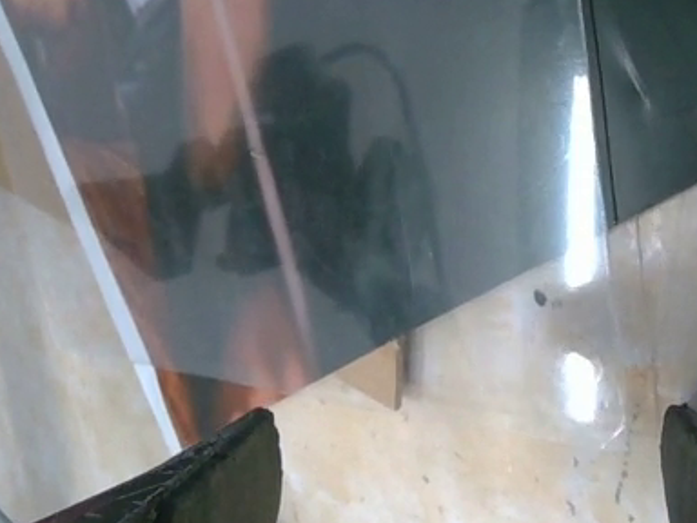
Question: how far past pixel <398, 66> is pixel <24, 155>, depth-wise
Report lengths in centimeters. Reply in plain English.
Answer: My estimate is 18.4 centimetres.

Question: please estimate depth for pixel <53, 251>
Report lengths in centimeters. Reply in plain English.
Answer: Approximately 37.3 centimetres.

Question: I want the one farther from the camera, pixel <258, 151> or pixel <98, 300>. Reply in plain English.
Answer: That would be pixel <98, 300>.

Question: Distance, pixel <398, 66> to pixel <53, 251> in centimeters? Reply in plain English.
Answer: Straight line: 24.5 centimetres.

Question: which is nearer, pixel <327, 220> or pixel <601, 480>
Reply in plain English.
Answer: Pixel <601, 480> is nearer.

